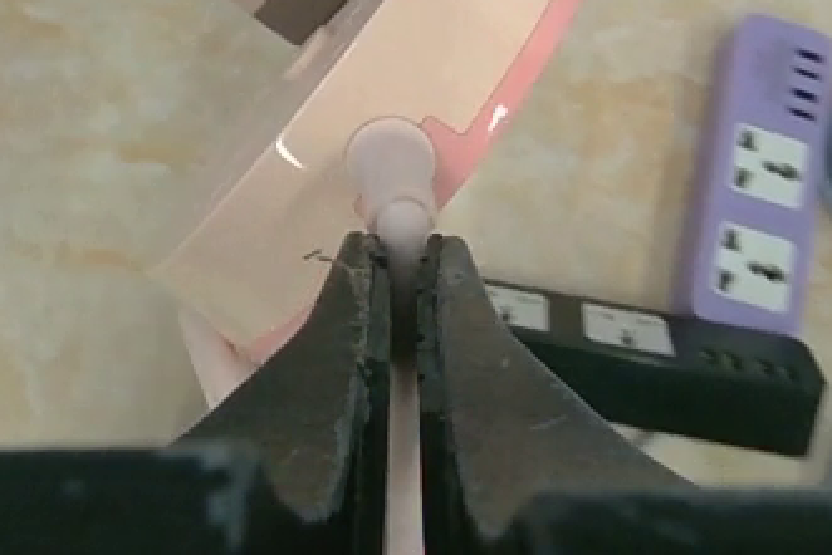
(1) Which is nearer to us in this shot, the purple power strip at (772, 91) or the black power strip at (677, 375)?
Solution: black power strip
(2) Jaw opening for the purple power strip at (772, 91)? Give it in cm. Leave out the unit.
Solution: 5.6
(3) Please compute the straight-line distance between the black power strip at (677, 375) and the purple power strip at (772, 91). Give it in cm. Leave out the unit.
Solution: 15.9
